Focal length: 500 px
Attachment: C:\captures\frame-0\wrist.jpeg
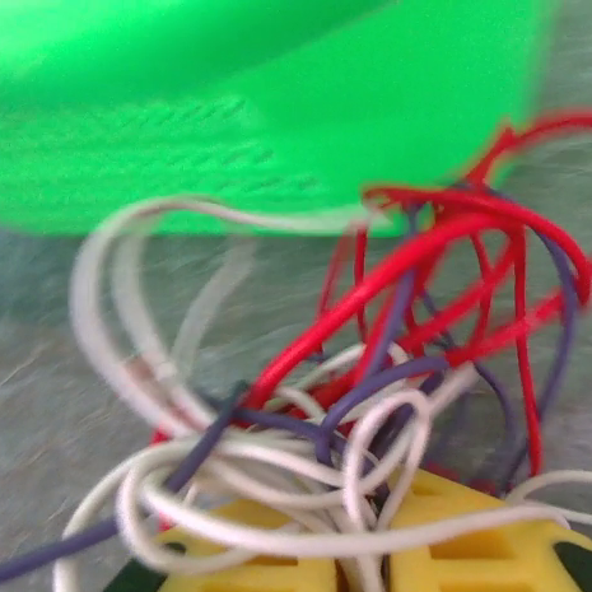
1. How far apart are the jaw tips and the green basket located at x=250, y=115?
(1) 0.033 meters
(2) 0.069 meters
2
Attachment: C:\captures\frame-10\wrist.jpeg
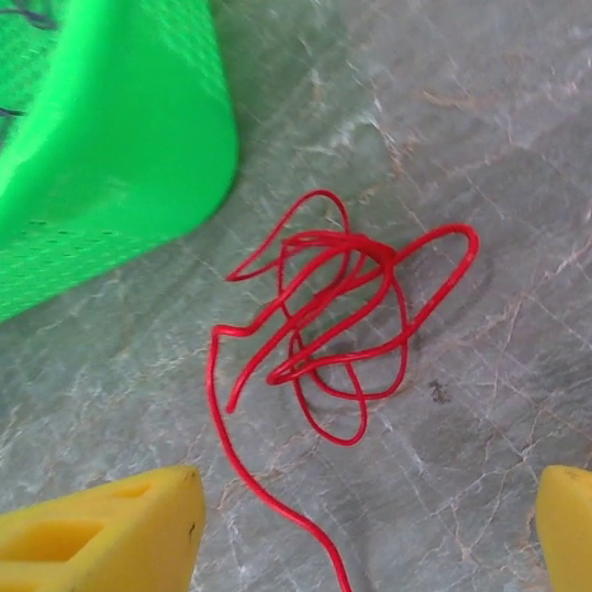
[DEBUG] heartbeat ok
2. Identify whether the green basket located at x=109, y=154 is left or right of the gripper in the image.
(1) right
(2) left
2
